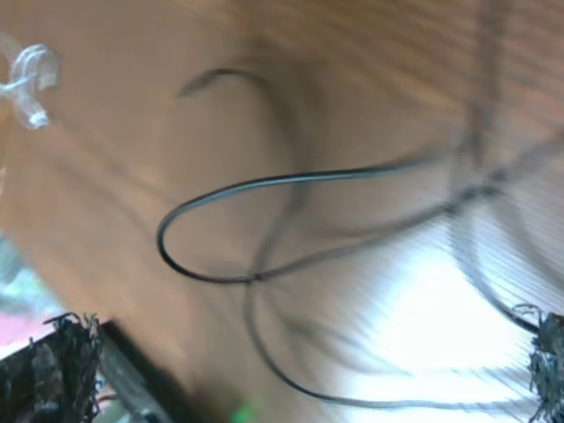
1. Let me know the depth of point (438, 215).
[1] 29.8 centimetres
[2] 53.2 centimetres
1
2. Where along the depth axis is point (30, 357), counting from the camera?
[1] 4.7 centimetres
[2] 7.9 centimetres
2
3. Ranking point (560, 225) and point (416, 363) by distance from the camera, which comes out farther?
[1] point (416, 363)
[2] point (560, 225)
1
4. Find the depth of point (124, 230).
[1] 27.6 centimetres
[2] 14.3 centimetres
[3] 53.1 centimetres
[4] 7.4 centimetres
3
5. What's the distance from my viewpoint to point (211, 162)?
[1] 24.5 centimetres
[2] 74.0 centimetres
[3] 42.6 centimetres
3
